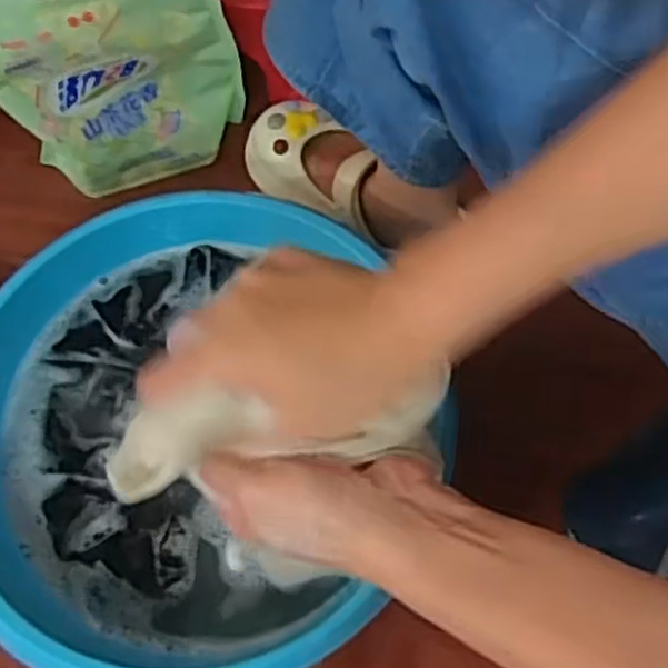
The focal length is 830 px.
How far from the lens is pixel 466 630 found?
1.144 ft

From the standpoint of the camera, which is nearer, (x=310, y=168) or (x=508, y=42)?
(x=508, y=42)

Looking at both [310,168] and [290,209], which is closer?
[290,209]

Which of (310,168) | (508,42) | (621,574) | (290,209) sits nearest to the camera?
(621,574)

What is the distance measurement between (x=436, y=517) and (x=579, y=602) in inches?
2.63

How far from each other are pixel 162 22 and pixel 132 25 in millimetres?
24

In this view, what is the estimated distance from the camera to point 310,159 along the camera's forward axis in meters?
0.773

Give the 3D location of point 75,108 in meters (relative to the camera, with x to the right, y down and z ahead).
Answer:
(-0.224, -0.197, 0.713)

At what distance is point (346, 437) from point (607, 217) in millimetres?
151

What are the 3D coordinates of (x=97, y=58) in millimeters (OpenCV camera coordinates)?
(-192, -225, 664)

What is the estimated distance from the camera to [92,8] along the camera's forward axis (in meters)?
0.626

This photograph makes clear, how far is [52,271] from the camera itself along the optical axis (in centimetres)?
66.8

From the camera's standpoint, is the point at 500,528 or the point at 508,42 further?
the point at 508,42

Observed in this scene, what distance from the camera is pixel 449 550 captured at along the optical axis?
0.357 m

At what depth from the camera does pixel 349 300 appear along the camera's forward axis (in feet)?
1.178

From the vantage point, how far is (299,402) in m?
0.361

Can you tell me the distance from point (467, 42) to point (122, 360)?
0.401m

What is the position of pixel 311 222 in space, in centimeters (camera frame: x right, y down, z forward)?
(-1.7, -8.9, 64.8)

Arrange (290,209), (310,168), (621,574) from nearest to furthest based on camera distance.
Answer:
(621,574), (290,209), (310,168)

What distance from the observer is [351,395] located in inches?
14.36

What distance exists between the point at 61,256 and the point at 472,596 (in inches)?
17.62

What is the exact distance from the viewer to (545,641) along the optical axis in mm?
335

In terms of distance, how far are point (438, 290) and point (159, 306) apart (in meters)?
0.410
